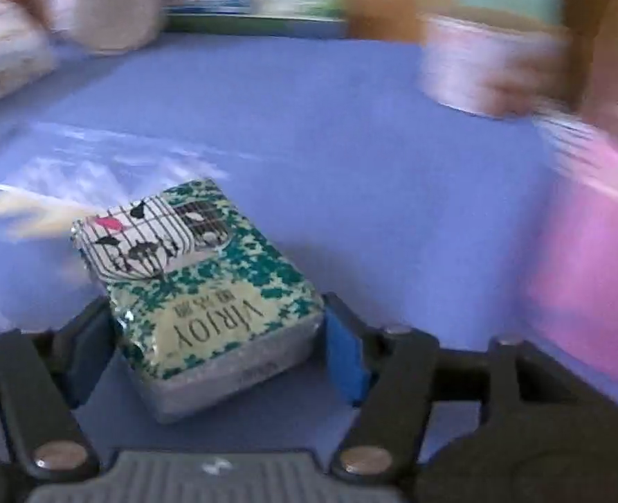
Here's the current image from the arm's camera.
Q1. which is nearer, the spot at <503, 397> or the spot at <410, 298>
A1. spot at <503, 397>

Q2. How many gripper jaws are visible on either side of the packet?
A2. There are two gripper jaws.

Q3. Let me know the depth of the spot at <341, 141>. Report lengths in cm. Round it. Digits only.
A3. 27

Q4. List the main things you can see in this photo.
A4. Tissue pack, gripper, clear plastic, blurry containers, pink object

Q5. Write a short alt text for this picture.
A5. Robot gripper around a Virjoy tissue pack

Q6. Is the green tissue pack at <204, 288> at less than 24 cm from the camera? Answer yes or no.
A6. Yes.

